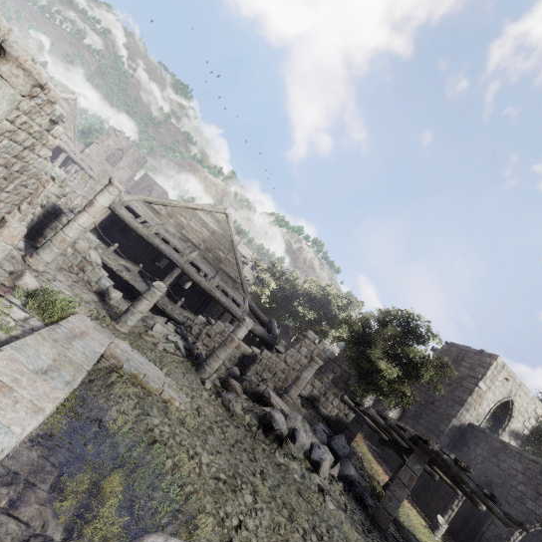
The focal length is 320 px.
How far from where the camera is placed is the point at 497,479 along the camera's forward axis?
17035mm

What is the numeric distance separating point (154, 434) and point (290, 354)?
9496 mm

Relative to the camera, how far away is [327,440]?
13.1 metres

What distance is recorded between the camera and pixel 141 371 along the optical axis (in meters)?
8.73

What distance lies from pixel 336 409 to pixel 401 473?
5.98m

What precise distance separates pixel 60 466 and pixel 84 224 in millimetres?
8368

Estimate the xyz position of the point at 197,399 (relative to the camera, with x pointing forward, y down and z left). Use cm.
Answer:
(994, 405, 232)

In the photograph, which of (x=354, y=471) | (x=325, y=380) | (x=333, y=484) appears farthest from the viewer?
(x=325, y=380)

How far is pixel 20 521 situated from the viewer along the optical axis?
3.64 metres

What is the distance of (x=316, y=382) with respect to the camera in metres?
16.3

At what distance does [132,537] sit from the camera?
4605mm

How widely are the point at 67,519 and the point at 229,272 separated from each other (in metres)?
15.7

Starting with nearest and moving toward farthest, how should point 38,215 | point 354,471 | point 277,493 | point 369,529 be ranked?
point 277,493
point 369,529
point 354,471
point 38,215

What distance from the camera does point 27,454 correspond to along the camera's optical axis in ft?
14.6

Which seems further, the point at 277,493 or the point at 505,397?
the point at 505,397

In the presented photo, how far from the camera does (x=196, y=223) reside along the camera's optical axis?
62.7 feet

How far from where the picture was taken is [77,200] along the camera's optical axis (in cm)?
3435

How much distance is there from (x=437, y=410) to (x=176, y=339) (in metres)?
18.2

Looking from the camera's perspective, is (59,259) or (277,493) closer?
(277,493)

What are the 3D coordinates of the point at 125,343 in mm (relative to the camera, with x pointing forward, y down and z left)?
(9547, 2199, 4426)

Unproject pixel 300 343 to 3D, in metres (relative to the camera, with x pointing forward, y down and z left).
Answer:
(16.01, 3.66, -1.47)

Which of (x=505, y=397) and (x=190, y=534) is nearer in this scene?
(x=190, y=534)

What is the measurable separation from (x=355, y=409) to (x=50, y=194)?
52.5 feet
